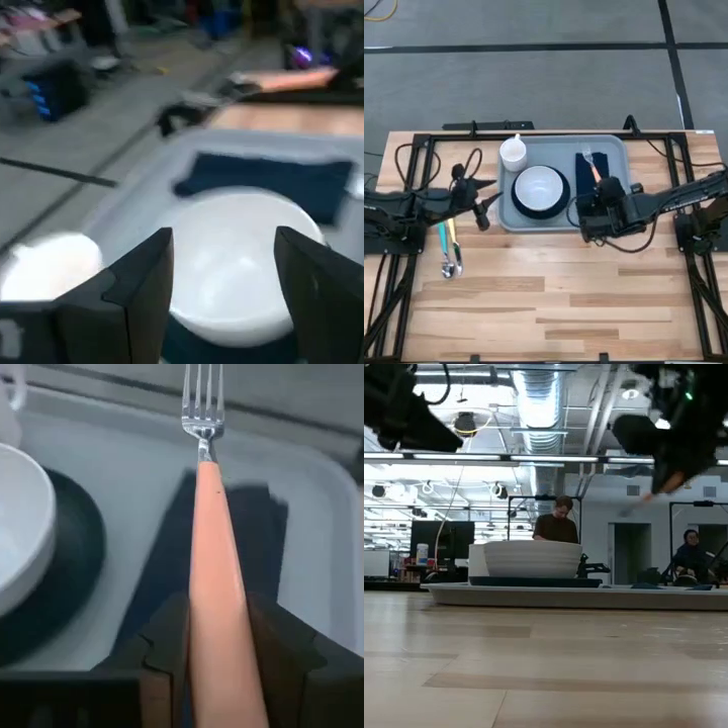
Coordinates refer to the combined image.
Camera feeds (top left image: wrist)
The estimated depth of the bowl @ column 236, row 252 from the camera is 0.34 metres.
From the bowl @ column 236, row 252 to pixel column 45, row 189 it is 2.09 metres.
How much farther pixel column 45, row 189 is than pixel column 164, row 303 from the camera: 2.11 metres.
